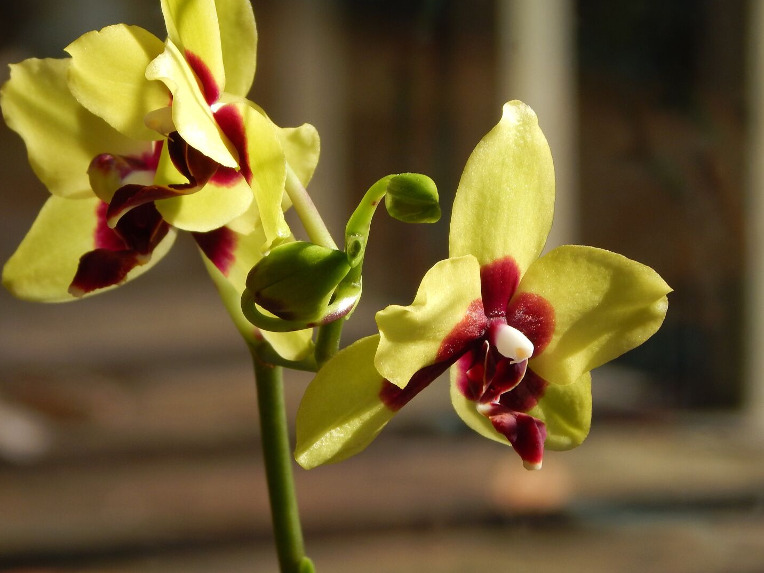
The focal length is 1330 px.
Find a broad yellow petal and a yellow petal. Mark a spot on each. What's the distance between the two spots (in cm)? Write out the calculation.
Broad yellow petal: pixel (506, 193), depth ≈ 18.3 cm
Yellow petal: pixel (61, 251), depth ≈ 21.6 cm
Difference across the image ≈ 6.8 cm
Depth difference = 21.6 − 18.3 = 3.3 cm
Total distance = √(difference across the image² + depth difference²) = √(6.8² + 3.3²) = 7.6 cm
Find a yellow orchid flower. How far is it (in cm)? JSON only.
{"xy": [493, 319], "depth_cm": 18.9}
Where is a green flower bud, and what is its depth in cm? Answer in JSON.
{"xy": [297, 279], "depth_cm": 17.2}
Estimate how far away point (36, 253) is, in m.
0.215
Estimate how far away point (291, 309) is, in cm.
17.4
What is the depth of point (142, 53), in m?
0.190
